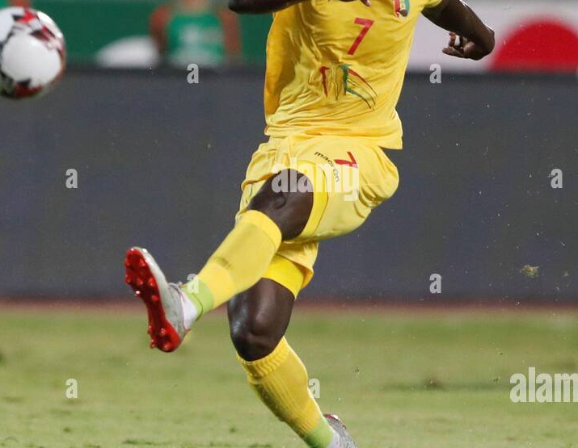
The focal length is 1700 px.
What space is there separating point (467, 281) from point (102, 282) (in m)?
2.60

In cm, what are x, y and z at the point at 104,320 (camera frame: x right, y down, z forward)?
(-126, 66, 1164)

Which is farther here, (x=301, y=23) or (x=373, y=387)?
(x=373, y=387)

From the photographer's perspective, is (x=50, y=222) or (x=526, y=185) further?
(x=50, y=222)

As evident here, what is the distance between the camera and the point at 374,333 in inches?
444

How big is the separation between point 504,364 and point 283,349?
15.3ft

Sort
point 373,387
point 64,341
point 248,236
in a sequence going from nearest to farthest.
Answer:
point 248,236 → point 373,387 → point 64,341

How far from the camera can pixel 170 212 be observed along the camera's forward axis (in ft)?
39.1

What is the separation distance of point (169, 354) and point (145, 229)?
74.6 inches

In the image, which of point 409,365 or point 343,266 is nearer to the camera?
point 409,365

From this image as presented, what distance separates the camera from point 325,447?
18.4 feet

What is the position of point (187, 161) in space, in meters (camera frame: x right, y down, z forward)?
(-0.71, -0.44, 11.98)

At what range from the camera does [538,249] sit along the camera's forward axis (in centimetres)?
1123

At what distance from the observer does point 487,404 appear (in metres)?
8.20

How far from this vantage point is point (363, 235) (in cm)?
1199

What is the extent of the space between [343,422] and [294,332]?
142 inches

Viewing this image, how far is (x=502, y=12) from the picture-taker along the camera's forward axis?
13664 mm

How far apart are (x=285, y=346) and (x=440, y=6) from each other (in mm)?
1343

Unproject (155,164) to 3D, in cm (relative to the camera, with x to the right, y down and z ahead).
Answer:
(-94, -42, 1201)

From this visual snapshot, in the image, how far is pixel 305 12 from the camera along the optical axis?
563cm

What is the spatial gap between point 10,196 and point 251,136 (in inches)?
68.3

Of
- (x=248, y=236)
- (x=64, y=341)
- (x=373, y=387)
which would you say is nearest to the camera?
(x=248, y=236)

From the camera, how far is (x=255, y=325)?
5422 millimetres
